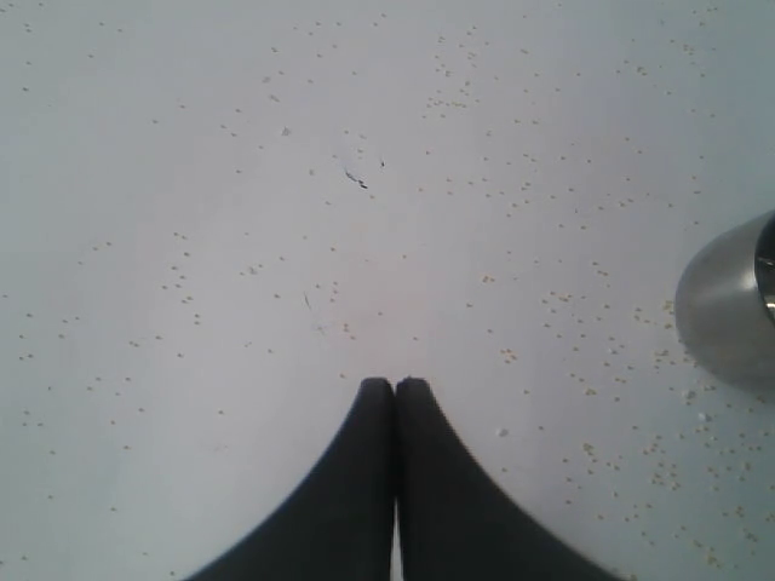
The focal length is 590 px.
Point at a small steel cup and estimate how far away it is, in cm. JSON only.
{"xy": [724, 297], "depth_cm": 23.5}
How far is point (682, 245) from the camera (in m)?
0.30
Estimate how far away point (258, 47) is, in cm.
34.2
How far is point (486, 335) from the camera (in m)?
0.29
